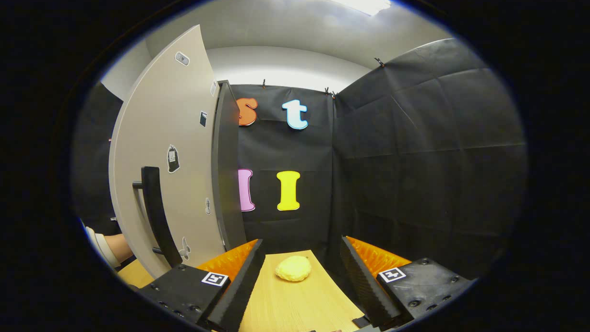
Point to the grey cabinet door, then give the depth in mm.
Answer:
(169, 152), 171 mm

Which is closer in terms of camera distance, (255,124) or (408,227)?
(408,227)

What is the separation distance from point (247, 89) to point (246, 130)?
34.5 cm

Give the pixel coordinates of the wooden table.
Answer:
[299, 306]

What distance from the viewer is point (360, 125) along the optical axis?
0.758m

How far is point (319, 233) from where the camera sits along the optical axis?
981 mm

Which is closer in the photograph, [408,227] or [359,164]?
[408,227]

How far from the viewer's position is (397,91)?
0.487 meters

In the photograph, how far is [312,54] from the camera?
4.167ft

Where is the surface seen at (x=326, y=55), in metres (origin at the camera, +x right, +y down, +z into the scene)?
(0.348, -1.442, 1.317)

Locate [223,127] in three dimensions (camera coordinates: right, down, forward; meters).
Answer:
(-0.213, -0.131, 0.412)

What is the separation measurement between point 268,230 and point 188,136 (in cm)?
84.0

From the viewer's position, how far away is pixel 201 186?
0.285 meters

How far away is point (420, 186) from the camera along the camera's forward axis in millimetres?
416

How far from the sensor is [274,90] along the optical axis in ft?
3.107

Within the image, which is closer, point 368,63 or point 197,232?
point 197,232

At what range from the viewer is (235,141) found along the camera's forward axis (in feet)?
1.946

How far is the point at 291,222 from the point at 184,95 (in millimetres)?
940

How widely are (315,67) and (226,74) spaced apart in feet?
2.692
